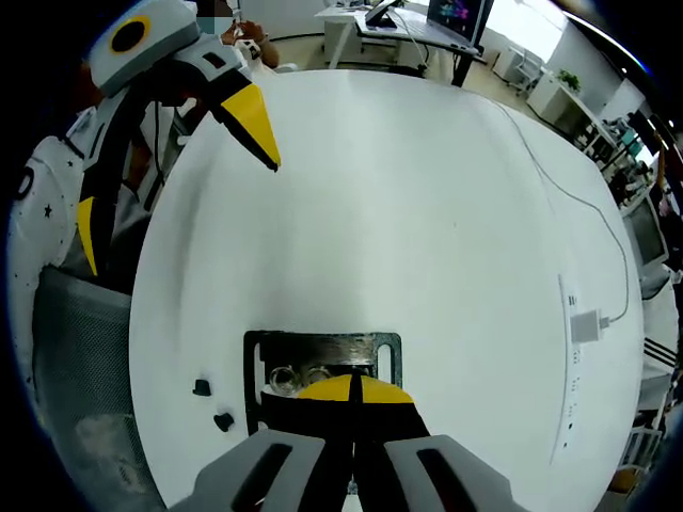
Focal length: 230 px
**Question:** Is pixel (196,129) or is pixel (356,226) the farther one from the camera? Tell me briefly.
**Answer:** Farther: pixel (196,129)

**Question:** What is the distance between the camera and pixel (508,348)? (in inches) Tell me briefly.
**Answer:** That's 7.6 in.

**Question:** Find the real distance, not the image one, between pixel (508,348) and pixel (196,129). (in inches) Tell me briefly.
**Answer:** That's roughly 21.9 in.

**Question:** Guess how far pixel (408,154) is from the lens. (in inches) Tell me briefly.
**Answer:** Looks like 10.1 in.

**Question:** What distance separates pixel (447,90) from the camera? (in inches) Tell me briefly.
**Answer:** The depth is 13.2 in.

**Question:** Can you estimate how far pixel (356,226) is from pixel (447,90)? (in inches) Tell me briefly.
**Answer:** Best guess: 16.3 in.

